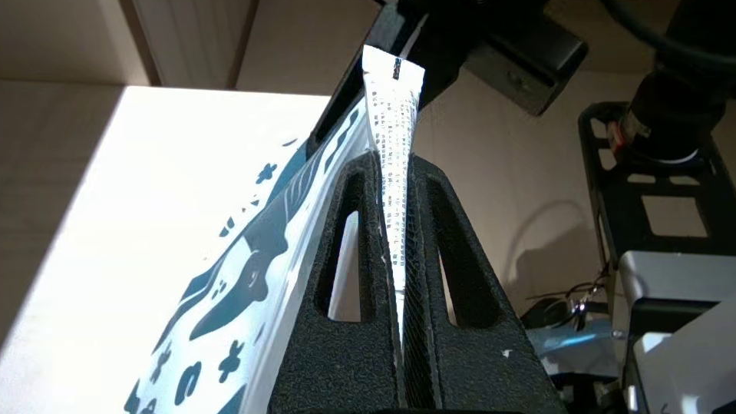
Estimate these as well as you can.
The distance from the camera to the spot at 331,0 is 168.0 cm.
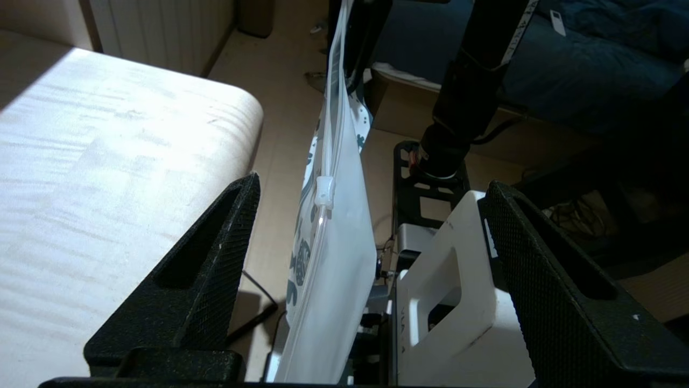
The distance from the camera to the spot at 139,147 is 32.1 cm.
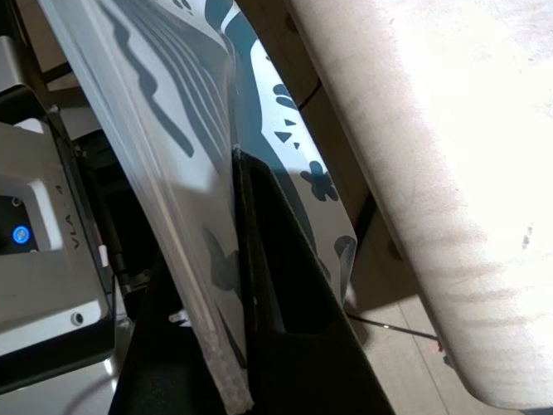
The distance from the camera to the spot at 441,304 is 27.1 cm.
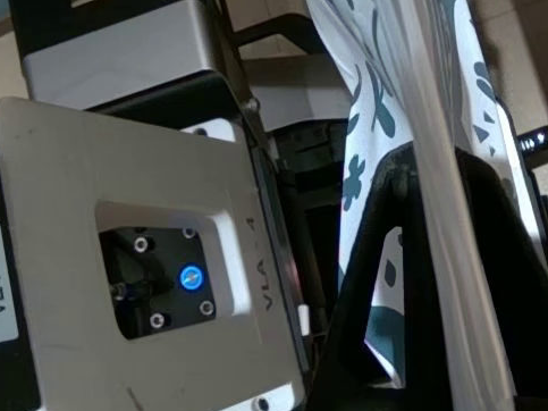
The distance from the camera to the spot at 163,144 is 38.9 cm.
